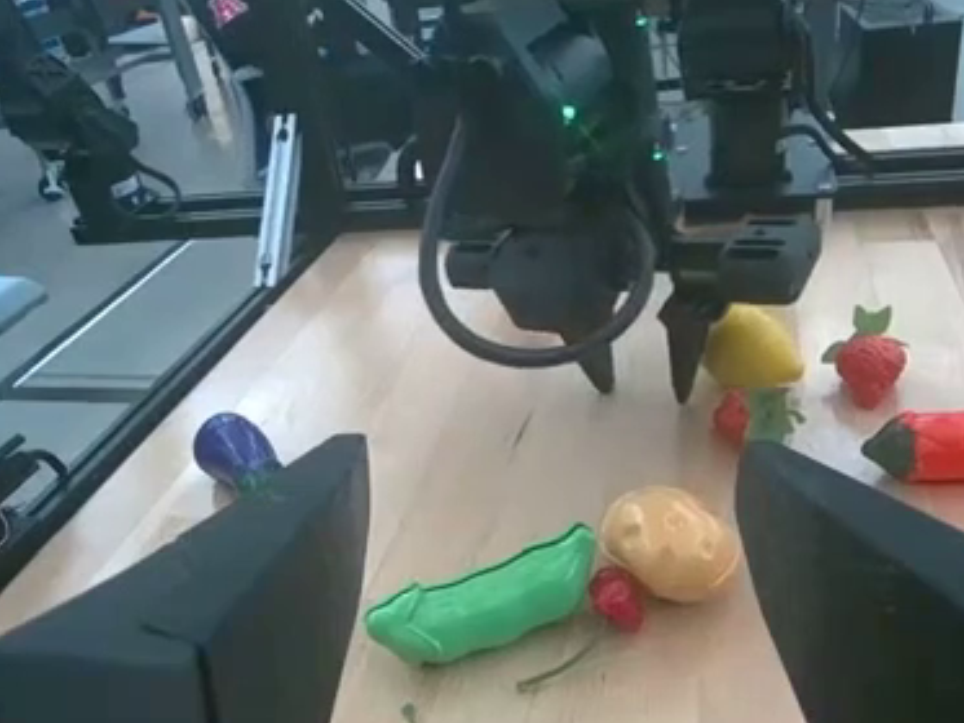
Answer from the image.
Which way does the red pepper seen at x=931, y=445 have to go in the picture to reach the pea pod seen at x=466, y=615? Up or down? down
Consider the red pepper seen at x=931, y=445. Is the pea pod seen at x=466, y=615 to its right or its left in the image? left
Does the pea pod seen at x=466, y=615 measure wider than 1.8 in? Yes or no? No.
